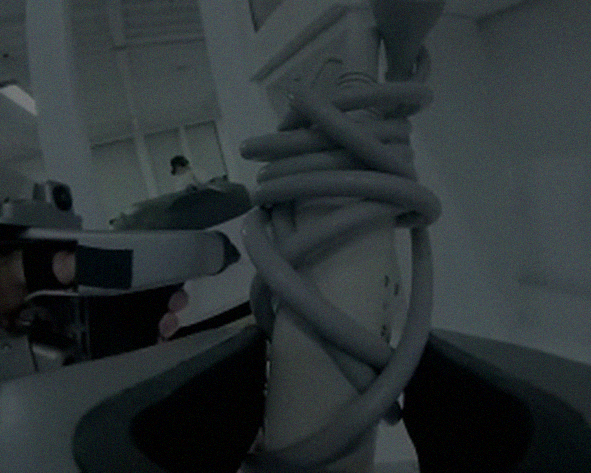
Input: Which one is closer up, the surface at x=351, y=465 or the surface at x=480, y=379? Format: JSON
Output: {"answer": "surface at x=480, y=379"}
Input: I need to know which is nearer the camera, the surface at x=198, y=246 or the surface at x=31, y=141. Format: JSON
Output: {"answer": "surface at x=198, y=246"}
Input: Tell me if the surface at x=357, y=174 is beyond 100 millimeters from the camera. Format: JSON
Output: {"answer": false}
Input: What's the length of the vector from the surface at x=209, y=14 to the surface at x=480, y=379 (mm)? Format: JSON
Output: {"answer_mm": 1840}
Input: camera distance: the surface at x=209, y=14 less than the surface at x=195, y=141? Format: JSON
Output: {"answer": true}
